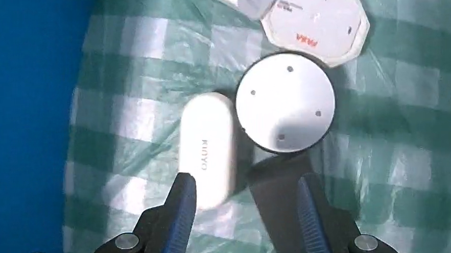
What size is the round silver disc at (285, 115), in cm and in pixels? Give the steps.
True size ≈ 5.8 cm
Opposite edges: (285, 53), (285, 152)
Apparent size = 152 - 53 = 99 px
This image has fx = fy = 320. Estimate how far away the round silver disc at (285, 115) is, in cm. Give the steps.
Distance from the camera = focal length * true size / apparent size = 320 * 5.8 / 99 = 18.7 cm
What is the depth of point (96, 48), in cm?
22.4
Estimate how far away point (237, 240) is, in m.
0.21
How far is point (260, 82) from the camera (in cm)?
18.3
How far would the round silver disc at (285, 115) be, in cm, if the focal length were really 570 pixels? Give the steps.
Distance from the camera = focal length * true size / apparent size = 570 * 5.8 / 99 = 33.4 cm
